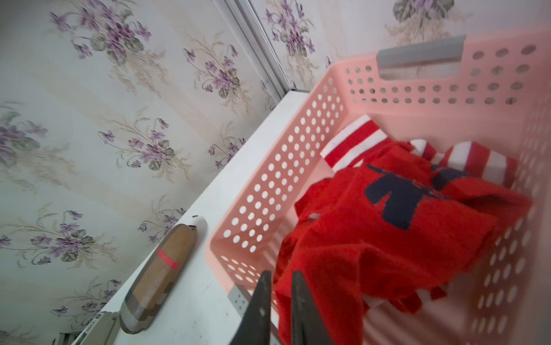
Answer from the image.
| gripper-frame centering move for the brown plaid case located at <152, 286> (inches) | 7.7 left and 7.7 down |
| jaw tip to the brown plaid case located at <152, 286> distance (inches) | 12.0 |
